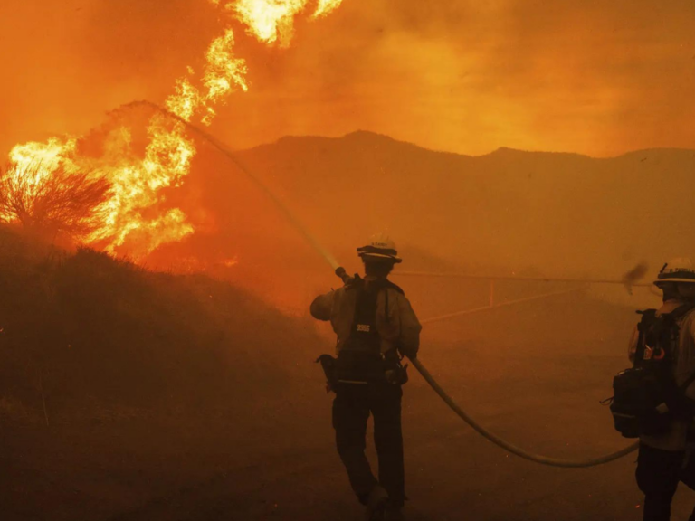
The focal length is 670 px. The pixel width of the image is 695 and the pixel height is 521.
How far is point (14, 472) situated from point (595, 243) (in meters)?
64.3

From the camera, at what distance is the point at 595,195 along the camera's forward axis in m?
70.2

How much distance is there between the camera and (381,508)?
493 centimetres

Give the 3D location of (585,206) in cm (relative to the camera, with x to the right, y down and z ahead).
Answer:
(2441, -553, 6846)

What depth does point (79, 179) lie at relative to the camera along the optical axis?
1396 centimetres

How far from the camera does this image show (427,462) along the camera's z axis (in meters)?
6.99

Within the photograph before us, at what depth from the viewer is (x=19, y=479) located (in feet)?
18.2

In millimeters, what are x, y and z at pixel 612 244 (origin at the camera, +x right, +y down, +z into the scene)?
(25809, -1547, 64949)

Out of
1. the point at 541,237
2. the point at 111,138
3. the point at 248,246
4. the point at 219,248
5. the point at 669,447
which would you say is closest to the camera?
the point at 669,447

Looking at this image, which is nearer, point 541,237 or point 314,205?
point 314,205

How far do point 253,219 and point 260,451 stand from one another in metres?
32.3

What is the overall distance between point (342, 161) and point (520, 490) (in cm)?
5401

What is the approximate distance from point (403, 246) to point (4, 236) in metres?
23.4

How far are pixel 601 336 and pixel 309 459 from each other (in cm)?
1600

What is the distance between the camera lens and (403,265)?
27766 mm

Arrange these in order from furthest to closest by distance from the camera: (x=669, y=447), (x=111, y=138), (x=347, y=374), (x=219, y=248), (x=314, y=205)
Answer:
(x=314, y=205) → (x=219, y=248) → (x=111, y=138) → (x=347, y=374) → (x=669, y=447)

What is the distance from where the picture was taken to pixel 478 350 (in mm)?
15979

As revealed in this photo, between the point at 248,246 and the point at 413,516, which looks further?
the point at 248,246

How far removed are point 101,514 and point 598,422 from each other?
6.75 meters

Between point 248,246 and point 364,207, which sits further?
point 364,207

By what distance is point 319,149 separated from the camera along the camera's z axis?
5949 centimetres

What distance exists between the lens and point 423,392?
1094 cm

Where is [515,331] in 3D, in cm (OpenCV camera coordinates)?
(509, 215, 2023)
